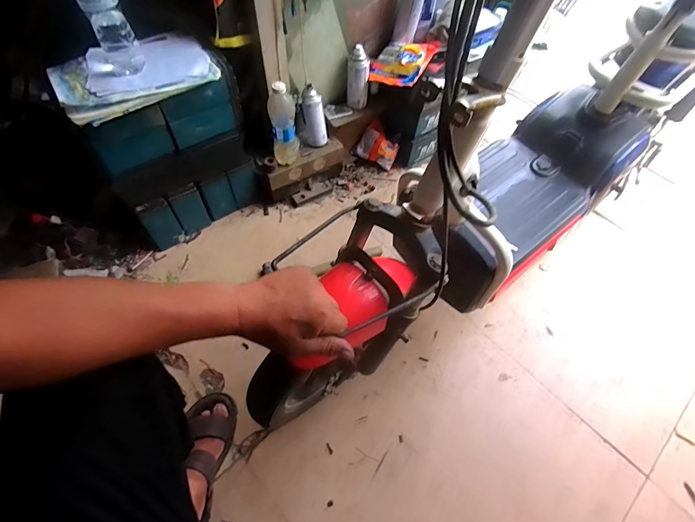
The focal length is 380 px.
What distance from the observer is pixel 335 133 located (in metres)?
1.131

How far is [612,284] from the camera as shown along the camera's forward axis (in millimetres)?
1091

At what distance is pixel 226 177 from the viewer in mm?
1017

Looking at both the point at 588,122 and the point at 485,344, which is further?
the point at 485,344

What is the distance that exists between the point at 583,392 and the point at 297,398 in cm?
65.7

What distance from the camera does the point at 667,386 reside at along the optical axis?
35.45 inches

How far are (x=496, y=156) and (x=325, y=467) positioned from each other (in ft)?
2.475

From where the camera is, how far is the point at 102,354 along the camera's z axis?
329 mm

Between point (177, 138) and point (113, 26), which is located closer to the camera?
point (113, 26)

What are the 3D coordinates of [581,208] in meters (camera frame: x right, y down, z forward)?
(0.483, -0.108, 0.790)

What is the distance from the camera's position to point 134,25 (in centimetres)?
120.8

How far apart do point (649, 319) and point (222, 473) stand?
3.704 feet

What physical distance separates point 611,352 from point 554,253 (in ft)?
0.984

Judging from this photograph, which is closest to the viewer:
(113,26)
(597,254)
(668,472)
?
(113,26)

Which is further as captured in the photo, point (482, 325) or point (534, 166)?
point (482, 325)

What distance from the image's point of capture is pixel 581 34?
1.795 m

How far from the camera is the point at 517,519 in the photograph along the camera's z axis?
0.755m

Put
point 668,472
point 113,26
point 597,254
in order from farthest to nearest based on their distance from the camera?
point 597,254
point 668,472
point 113,26

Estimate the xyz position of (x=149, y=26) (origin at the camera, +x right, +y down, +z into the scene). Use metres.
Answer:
(-0.658, -0.775, 1.264)

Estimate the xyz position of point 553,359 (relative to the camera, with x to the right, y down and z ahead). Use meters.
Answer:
(0.498, 0.237, 0.923)

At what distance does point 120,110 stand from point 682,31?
1.050 metres

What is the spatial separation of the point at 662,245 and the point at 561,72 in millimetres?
1130

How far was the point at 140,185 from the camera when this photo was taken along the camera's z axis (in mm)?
876
